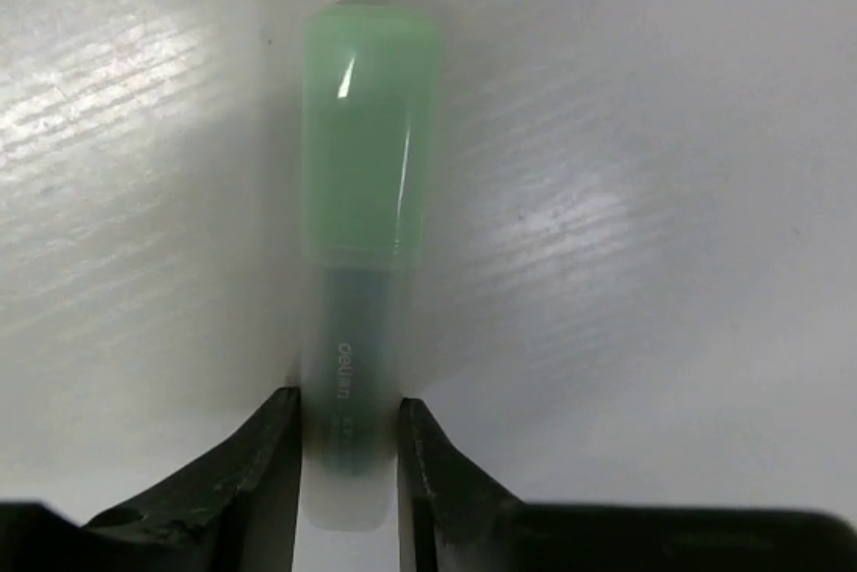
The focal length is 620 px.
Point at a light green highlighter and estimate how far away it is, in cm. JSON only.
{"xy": [372, 55], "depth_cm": 10.7}
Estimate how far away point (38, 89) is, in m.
0.111
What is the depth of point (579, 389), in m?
0.164
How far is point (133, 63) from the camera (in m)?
0.112
